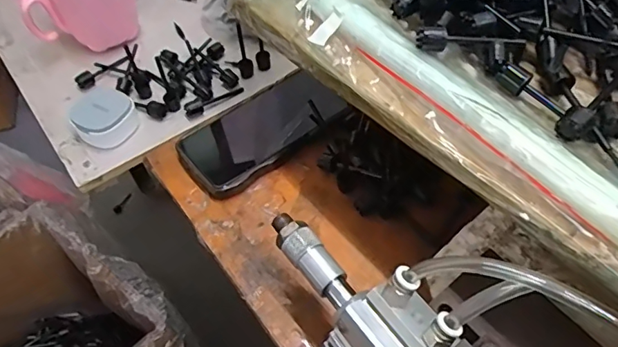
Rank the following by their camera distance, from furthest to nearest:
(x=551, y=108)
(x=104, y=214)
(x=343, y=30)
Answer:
(x=104, y=214) → (x=343, y=30) → (x=551, y=108)

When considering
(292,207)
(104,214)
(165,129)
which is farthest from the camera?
(104,214)

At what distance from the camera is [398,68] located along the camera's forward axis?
1.000 ft

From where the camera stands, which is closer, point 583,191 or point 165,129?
point 583,191

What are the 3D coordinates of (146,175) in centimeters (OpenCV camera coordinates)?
(-40.9, 0.6, 127.2)

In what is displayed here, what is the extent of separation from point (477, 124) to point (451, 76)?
0.119 feet

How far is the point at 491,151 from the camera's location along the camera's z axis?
0.858 ft

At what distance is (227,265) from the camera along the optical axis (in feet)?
1.302

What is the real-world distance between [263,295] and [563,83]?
0.246 metres

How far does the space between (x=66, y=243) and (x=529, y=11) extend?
67.8 centimetres

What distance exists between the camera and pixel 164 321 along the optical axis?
24.98 inches

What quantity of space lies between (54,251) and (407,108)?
0.663m

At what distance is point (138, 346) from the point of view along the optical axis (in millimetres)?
619

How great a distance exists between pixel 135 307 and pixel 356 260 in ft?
1.282

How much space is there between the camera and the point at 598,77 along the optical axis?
0.989 feet

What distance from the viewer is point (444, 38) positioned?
0.974 feet

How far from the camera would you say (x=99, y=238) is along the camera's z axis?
864 millimetres

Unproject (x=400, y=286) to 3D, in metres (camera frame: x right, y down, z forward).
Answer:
(0.048, 0.060, 0.267)

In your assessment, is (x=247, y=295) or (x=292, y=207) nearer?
(x=247, y=295)

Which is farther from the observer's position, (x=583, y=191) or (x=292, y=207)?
(x=292, y=207)

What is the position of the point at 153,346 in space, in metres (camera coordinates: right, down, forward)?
(-0.191, 0.213, 0.619)

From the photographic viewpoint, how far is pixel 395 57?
307 mm

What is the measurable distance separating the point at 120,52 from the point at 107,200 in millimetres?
782
